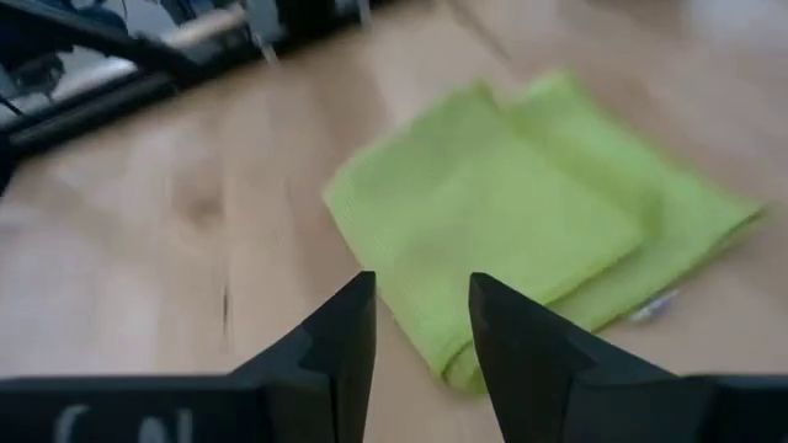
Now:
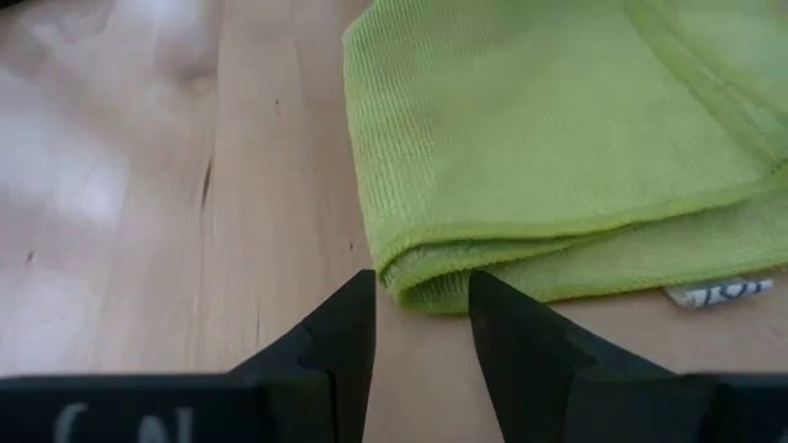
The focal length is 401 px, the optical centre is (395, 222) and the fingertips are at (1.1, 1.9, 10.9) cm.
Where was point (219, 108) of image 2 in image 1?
[227, 240]
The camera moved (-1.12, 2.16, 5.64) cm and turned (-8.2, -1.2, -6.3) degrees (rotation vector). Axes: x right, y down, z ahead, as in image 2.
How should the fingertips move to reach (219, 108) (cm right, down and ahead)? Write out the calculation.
Same point in image 1: (227, 240)
Lens distortion: small
Corrected for the turn = (227, 240) rotated by (8.2, 1.2, 6.3) degrees = (238, 165)
Disparity in y = 165 - 108 = 57 px
Pixels from centre = 165 - 222 = -57 px
Depth = (focal length · move down - pixels from centre · move ahead) / disparity = (401 · 2.16 - (-57) · 5.64) / 57 = (866.16 - (-321.48)) / 57 = 1187.64 / 57 = 20.8 cm
Right of the camera = (x - centre x) · depth / focal length = (219 - 395) · 20.8 / 401 = -9.1 cm
Down from the camera = (y - centre y) · depth / focal length = (108 - 222) · 20.8 / 401 = -5.9 cm
From the fingertips = (right, down, depth) - fingertips = (-9.1, -5.9, 20.8) - (1.1, 1.9, 10.9) = (-10.2, -7.8, 9.9) cm
Between the fingers? no
